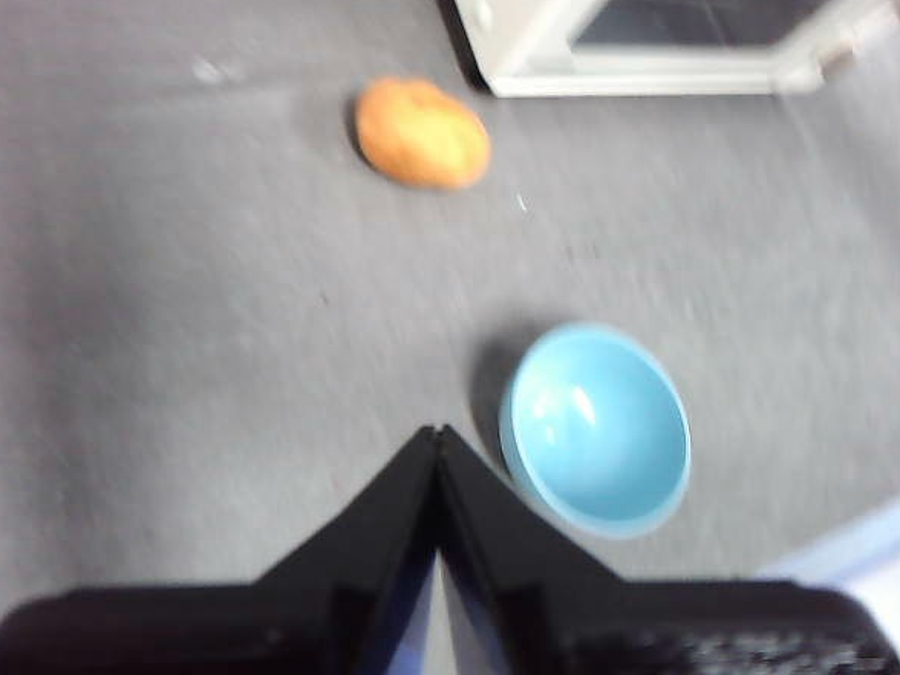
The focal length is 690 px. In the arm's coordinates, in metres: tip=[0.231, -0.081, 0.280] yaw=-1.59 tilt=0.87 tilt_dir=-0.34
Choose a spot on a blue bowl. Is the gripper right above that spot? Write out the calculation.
Blue bowl: pixel (596, 427)
Going straight down, the gripper lands at: (250, 589)
Gap right in the picture ≈ 0.207 m
Gap up in the picture ≈ 0.101 m
Picture right, in the arm's axes = (cos(yaw), sin(yaw)) = (cos(-1.59), sin(-1.59)) = (-0.019, -1.000)
Picture up, in the arm's axes = (-sin(yaw), cos(yaw)) = (1.000, -0.019)
Move = gap right × picture right + gap up × picture up = 0.207 × (-0.019, -1.000) + 0.101 × (1.000, -0.019) = (0.097, -0.209) m
Goal = tip + move = (0.231, -0.081) + (0.097, -0.209) = (0.328, -0.290) m
Distance to move = √(0.097² + (-0.209)²) = 0.230 m
Lined up (within 0.02 m)? 0.230 ≥ 0.02, so no
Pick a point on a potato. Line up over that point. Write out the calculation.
Potato: pixel (420, 133)
Going straight down, the gripper lands at: (250, 589)
Gap right in the picture ≈ 0.068 m
Gap up in the picture ≈ 0.266 m
Picture right, in the arm's axes = (cos(yaw), sin(yaw)) = (cos(-1.59), sin(-1.59)) = (-0.019, -1.000)
Picture up, in the arm's axes = (-sin(yaw), cos(yaw)) = (1.000, -0.019)
Move = gap right × picture right + gap up × picture up = 0.068 × (-0.019, -1.000) + 0.266 × (1.000, -0.019) = (0.265, -0.073) m
Goal = tip + move = (0.231, -0.081) + (0.265, -0.073) = (0.496, -0.154) m
Distance to move = √(0.265² + (-0.073)²) = 0.275 m
Lined up before moving (within 0.02 m)? 0.275 ≥ 0.02, so no
